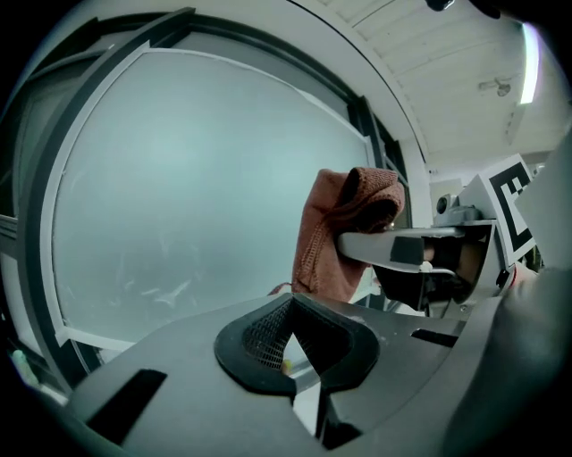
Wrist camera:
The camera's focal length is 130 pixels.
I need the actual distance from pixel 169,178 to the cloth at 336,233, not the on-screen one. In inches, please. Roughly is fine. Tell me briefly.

18 inches

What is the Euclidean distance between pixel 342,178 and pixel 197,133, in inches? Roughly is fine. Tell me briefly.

About 20 inches.

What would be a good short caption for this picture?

Robot gripper holding a reddish-brown cloth by a whiteboard-like panel

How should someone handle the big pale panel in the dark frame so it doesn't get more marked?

Wipe it gently with something soft.

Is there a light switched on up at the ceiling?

Yes, a bright strip light.

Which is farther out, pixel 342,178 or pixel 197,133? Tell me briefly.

Looks like pixel 197,133.

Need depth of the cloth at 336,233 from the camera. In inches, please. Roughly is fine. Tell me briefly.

Around 5 inches.

